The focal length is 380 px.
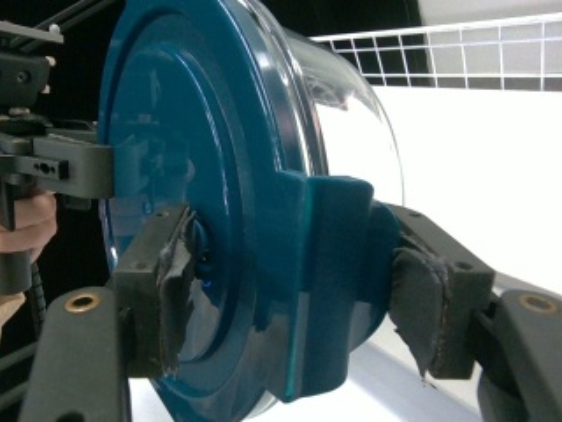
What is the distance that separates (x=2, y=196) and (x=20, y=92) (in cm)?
7.9

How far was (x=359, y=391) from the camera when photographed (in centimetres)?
37.1

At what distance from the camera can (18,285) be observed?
0.24m

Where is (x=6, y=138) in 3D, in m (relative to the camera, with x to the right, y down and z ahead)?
(-0.131, -0.035, 0.171)

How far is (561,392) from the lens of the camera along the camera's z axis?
50 mm

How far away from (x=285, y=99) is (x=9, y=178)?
0.16m

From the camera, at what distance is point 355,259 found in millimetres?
76

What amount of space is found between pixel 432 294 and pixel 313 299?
0.073 ft

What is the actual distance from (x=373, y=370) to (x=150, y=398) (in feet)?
0.86

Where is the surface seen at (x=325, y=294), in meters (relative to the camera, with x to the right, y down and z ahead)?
(0.008, 0.016, 0.075)

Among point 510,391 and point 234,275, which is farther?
point 234,275

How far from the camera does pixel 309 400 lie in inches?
15.02

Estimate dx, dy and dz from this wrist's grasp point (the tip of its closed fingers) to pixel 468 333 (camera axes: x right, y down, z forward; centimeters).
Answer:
(3.4, 1.6, -4.0)

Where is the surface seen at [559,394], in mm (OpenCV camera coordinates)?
(35, 23, 50)

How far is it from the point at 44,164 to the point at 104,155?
26mm

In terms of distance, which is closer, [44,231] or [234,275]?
[234,275]

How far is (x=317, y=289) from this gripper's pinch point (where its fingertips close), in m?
0.04

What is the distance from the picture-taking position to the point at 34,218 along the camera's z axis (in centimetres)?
22.3

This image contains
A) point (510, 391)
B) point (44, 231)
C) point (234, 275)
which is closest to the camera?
point (510, 391)

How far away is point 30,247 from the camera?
234 mm

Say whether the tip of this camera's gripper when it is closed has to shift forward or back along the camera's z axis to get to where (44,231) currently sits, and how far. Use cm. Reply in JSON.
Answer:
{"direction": "forward", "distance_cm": 12.6}

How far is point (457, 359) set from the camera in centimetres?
7.4

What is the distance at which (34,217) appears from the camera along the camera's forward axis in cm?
22.2

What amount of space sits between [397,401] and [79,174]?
1.086ft

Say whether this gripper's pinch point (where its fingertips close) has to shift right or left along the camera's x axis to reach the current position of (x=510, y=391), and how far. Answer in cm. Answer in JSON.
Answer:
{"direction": "right", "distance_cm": 3.7}

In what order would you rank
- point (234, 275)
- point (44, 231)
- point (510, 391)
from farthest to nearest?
point (44, 231)
point (234, 275)
point (510, 391)
